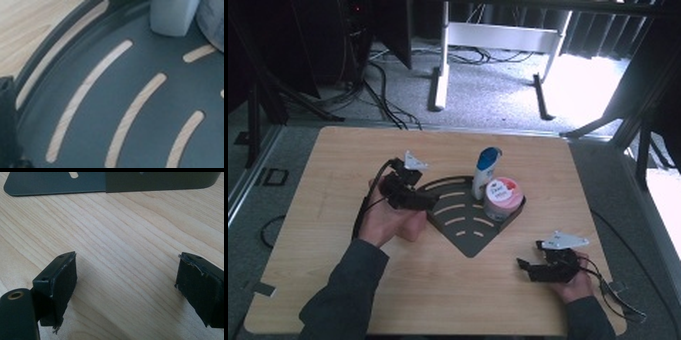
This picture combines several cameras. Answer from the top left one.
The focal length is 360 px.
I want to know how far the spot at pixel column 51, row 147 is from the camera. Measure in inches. The camera is 9.5 in from the spot at pixel column 51, row 147.
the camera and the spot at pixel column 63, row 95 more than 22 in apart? No
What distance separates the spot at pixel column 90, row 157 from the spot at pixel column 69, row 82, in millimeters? roughly 60 mm
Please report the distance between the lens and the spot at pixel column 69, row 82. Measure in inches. That's 10.5 in.
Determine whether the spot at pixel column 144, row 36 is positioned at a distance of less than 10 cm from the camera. No
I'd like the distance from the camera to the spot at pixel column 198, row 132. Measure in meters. 0.253 m or so.
